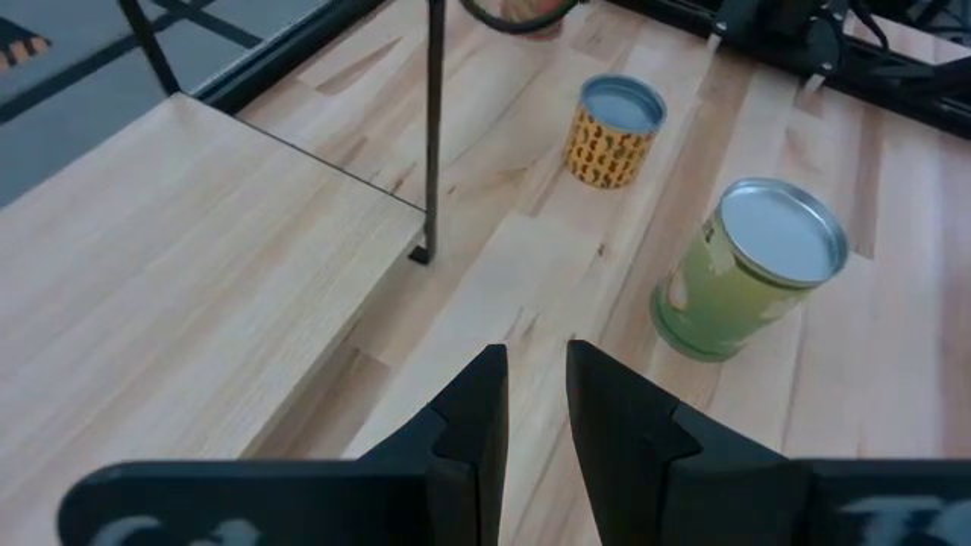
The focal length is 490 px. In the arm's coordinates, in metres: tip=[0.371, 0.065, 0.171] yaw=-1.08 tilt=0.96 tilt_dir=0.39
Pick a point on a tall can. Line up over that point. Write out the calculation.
Tall can: at (766, 251)
Spot straight below the gripper: (462, 507)
Error right in the image ≈ 0.140 m
Error up in the image ≈ 0.102 m
Image right, in the arm's axes = (cos(yaw), sin(yaw)) = (cos(-1.08), sin(-1.08)) = (0.471, -0.882)
Image up, in the arm's axes = (-sin(yaw), cos(yaw)) = (0.882, 0.471)
Move = error right * image right + error up * image up = 0.140 * (0.471, -0.882) + 0.102 * (0.882, 0.471) = (0.156, -0.075) m
New position = tip + move = (0.371, 0.065) + (0.156, -0.075) = (0.527, -0.010) m
Distance to move = sqrt(0.156^2 + (-0.075)^2) = 0.173 m
Lined up to begin with (within 0.02 m)? 0.173 >= 0.02, so no
